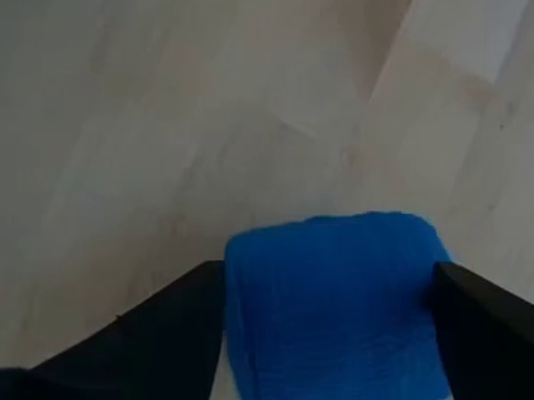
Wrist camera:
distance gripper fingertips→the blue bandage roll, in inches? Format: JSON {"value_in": 0.3}
